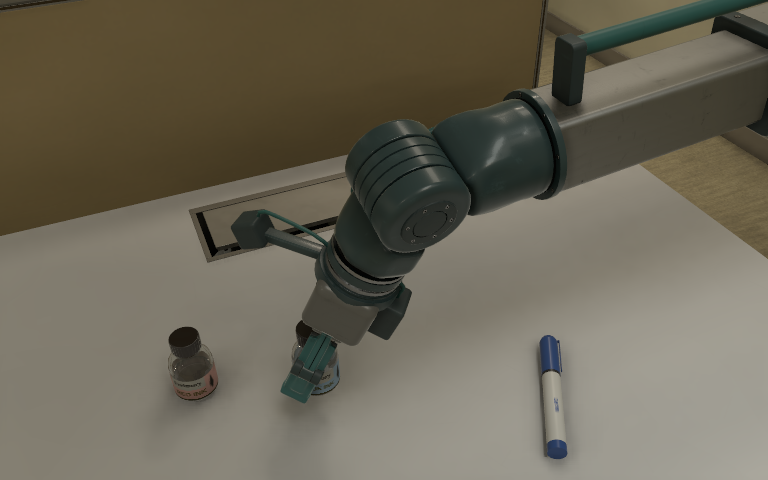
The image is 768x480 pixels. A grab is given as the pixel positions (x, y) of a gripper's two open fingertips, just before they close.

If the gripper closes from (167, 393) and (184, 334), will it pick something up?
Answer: Yes

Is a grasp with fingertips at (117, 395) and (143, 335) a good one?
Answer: No

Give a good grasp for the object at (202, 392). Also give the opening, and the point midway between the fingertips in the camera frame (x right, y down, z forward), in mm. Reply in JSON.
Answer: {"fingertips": [[169, 380], [212, 343]], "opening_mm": 55, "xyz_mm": [-181, 114, 666]}

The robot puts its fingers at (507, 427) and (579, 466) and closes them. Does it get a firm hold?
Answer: No

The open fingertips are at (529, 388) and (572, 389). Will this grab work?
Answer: Yes

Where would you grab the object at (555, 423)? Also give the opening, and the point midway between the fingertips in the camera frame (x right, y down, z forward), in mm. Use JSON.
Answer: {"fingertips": [[530, 394], [571, 398]], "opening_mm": 38, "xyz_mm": [158, 147, 668]}

